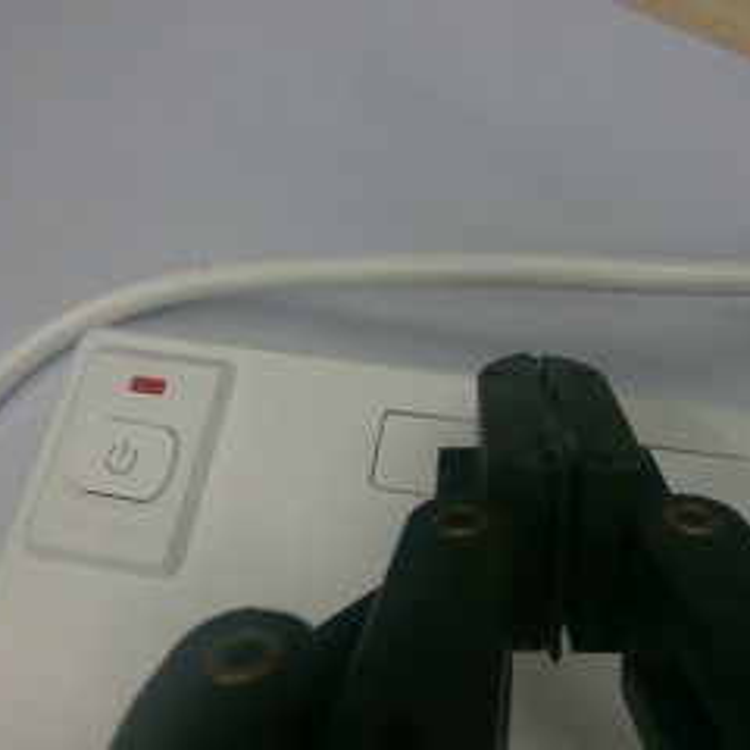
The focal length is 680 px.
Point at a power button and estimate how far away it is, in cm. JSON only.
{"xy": [123, 460], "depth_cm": 11.9}
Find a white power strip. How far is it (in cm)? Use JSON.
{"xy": [232, 476], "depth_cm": 11.9}
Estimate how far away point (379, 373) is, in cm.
12.4
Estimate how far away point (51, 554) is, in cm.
11.5
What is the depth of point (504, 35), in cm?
18.2
